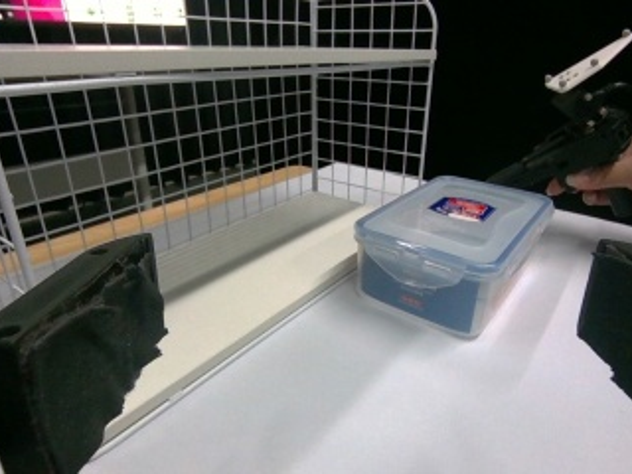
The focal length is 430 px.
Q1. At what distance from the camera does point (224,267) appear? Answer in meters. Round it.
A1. 0.40

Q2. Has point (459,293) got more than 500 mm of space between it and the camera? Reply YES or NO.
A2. NO

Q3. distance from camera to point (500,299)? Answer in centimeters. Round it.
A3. 35

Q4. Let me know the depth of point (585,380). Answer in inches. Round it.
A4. 11

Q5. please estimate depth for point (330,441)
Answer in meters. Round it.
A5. 0.24

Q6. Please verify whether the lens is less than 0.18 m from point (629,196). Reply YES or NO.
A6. NO

